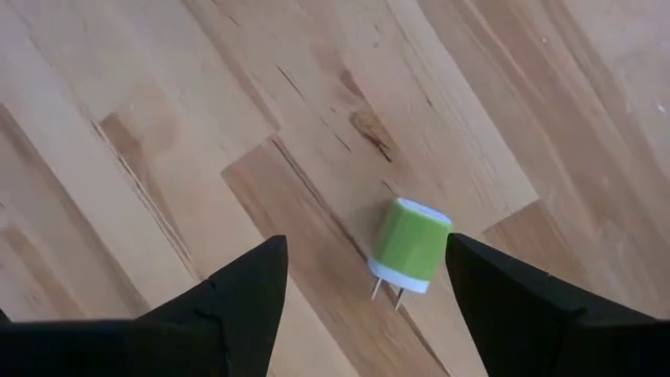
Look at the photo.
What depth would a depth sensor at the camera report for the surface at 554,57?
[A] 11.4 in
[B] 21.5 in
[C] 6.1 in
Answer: C
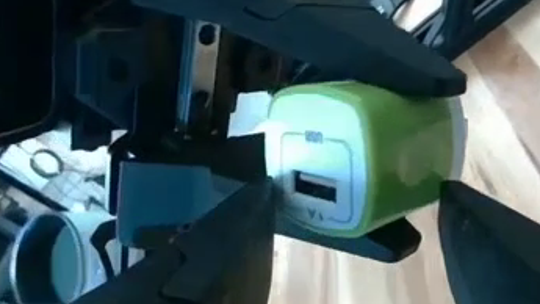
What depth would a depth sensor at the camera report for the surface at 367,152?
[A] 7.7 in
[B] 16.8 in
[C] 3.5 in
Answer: C
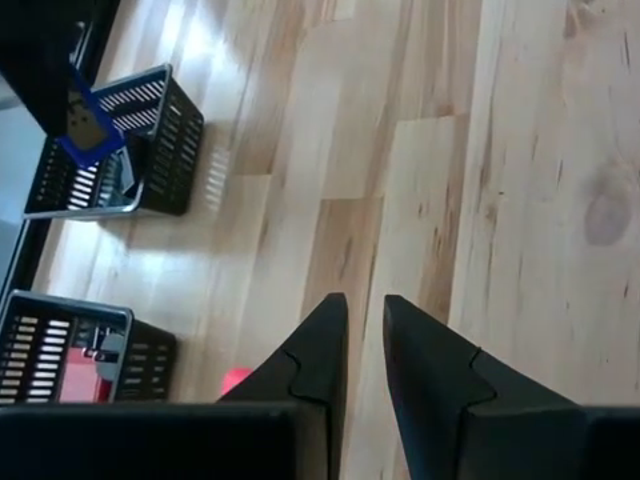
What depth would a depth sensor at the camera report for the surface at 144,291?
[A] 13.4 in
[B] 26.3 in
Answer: A
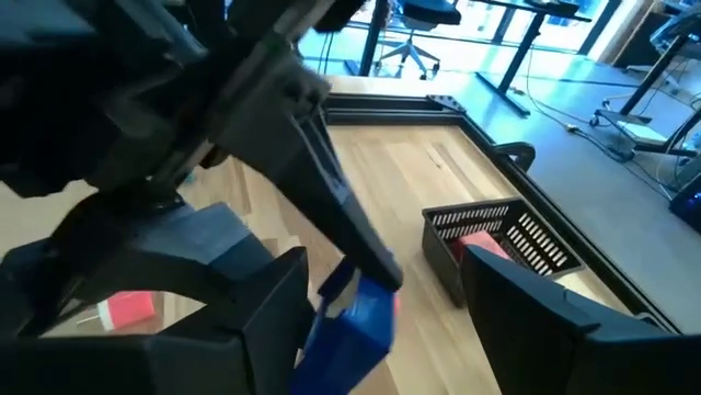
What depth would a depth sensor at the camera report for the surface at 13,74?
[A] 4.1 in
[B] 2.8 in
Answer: B
